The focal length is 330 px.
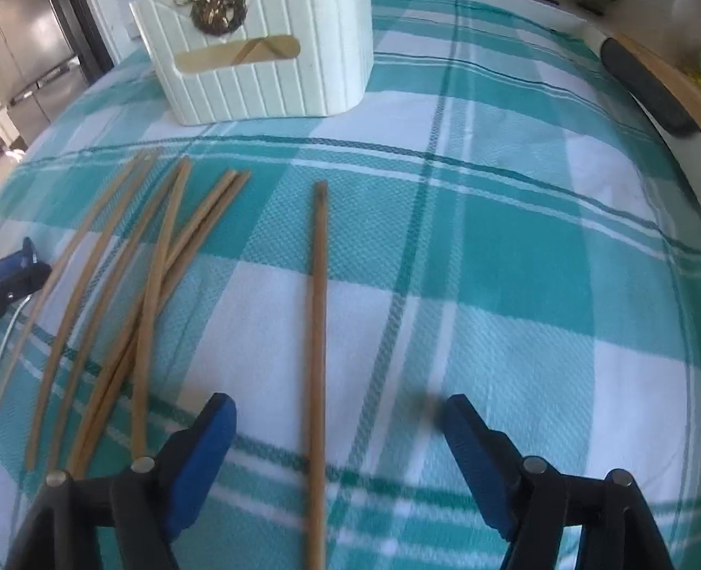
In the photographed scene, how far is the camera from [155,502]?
54 millimetres

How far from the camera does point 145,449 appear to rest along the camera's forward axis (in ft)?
0.358

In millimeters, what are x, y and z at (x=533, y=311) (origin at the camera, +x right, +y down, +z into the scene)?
(83, 11, 133)

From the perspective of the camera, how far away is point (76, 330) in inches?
5.48

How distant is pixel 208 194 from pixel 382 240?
10.8 cm

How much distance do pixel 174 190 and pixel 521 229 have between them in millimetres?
201

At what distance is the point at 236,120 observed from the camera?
22.2cm

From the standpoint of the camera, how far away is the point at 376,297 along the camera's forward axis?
14.1 cm

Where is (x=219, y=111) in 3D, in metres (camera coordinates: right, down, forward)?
(-0.098, -0.135, 0.215)

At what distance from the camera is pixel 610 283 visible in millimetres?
137

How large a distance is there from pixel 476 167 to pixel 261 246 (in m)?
0.131

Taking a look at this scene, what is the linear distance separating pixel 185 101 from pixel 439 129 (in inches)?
7.45

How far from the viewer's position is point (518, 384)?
0.118 meters

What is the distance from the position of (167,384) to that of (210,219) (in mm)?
90

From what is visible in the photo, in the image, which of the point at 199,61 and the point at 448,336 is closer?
the point at 448,336

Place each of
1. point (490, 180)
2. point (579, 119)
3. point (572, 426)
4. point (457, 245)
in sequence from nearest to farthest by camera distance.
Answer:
point (572, 426), point (457, 245), point (490, 180), point (579, 119)

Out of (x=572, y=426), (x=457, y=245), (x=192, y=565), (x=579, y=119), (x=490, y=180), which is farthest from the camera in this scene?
(x=579, y=119)

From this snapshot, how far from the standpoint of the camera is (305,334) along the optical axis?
5.31 inches

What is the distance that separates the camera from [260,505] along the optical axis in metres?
0.100

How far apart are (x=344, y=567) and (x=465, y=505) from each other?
5.0 cm

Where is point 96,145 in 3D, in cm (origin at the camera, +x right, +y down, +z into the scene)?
(-25.8, -15.0, 24.4)

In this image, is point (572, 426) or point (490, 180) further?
point (490, 180)

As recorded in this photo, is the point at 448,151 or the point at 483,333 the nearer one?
the point at 483,333
